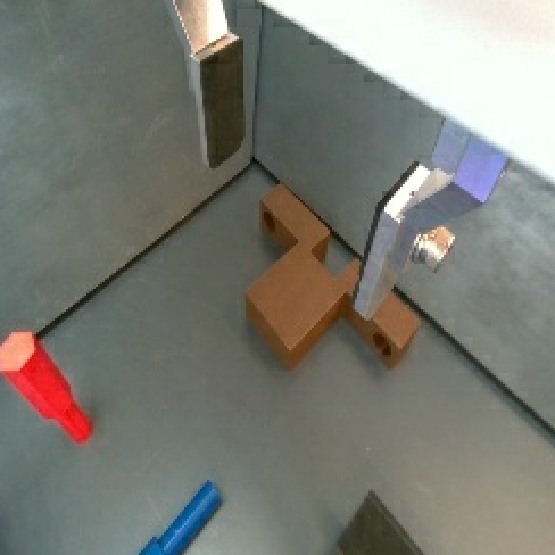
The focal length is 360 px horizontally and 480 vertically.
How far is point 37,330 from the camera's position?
0.316m

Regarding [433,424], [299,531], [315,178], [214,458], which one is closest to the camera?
[299,531]

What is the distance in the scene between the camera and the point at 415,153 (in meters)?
0.351

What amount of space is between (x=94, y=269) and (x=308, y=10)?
0.325 meters

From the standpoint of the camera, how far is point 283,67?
0.426 m

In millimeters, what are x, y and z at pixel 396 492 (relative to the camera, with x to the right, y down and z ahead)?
(92, 124, 273)

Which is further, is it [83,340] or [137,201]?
[137,201]

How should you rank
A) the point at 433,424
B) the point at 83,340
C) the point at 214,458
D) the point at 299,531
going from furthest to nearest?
the point at 83,340 > the point at 433,424 > the point at 214,458 > the point at 299,531

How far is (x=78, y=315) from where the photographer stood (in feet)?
1.104

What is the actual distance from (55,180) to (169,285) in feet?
0.413

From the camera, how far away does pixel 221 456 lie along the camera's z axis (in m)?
0.280

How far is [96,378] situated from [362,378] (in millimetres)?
235

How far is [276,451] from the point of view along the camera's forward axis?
11.17 inches

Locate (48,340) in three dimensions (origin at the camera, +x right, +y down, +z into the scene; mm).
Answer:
(-213, 44, 322)

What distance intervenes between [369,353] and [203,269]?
176 millimetres

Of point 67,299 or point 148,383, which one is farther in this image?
point 67,299

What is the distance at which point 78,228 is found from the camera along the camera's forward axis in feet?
1.093

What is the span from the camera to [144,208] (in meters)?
0.368

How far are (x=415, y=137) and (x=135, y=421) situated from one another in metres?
0.323

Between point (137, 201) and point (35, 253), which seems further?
point (137, 201)

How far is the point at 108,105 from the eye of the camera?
34.5cm

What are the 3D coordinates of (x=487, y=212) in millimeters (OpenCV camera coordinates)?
(187, -43, 320)

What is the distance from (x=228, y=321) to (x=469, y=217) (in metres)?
0.233
